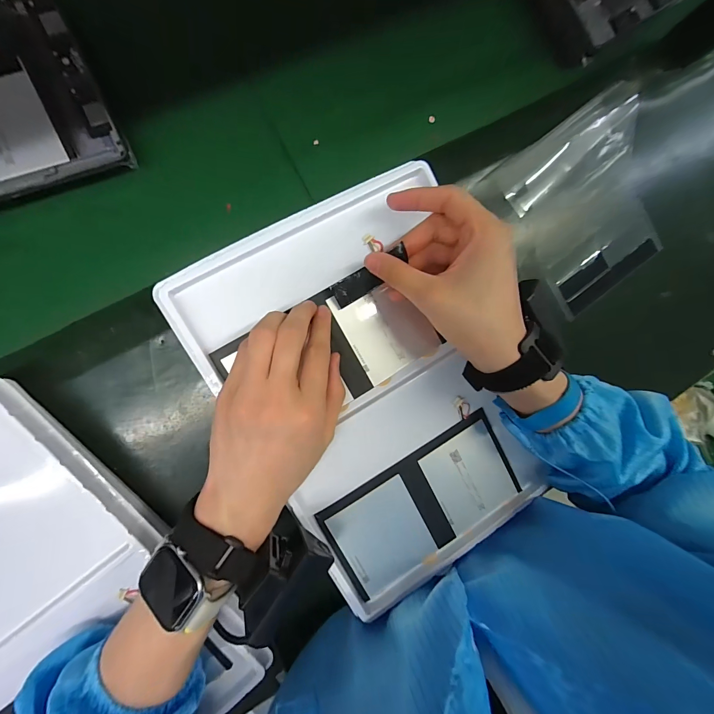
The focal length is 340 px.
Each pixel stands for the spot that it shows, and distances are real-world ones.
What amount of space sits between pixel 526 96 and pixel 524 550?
0.45 meters

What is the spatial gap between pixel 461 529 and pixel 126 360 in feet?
1.09

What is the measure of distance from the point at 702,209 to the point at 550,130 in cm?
63.8

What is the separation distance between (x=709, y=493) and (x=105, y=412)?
471mm

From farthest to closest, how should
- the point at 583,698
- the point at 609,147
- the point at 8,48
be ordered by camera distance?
the point at 609,147, the point at 8,48, the point at 583,698

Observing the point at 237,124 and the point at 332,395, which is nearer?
the point at 332,395

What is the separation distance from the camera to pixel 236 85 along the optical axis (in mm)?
310

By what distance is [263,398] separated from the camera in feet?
0.70

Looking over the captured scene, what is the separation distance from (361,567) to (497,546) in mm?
120

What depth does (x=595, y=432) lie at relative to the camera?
251 millimetres

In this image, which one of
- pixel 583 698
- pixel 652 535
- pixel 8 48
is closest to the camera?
pixel 583 698

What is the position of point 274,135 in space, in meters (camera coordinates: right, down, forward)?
(-0.078, -0.209, 0.319)

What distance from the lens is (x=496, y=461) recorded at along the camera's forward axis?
0.32 metres

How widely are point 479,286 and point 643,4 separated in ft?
1.35

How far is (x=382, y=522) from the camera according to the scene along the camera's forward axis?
0.30 meters

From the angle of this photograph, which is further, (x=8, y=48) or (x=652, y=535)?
(x=8, y=48)

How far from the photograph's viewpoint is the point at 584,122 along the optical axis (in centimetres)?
34.5

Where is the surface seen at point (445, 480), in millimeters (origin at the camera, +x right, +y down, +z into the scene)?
(80, 111, 306)

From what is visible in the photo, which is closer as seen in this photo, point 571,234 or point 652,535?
point 652,535

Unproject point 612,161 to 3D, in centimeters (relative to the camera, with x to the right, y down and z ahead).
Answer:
(26.4, -20.2, 35.1)

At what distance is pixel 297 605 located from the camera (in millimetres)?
341

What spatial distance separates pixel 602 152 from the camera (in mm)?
355

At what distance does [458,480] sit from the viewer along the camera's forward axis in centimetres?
30.8
